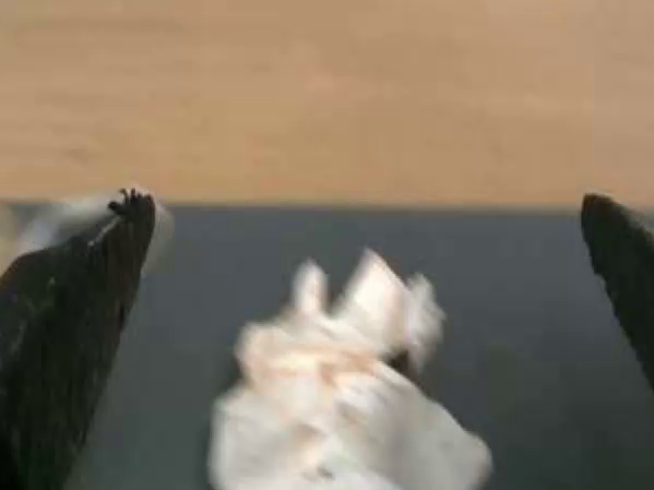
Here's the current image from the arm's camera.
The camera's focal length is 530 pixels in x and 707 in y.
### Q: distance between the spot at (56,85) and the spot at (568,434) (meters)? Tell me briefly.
approx 0.302 meters

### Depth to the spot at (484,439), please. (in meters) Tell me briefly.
Somewhere near 0.196 meters.

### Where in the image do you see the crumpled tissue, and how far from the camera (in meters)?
(343,427), 0.171 meters

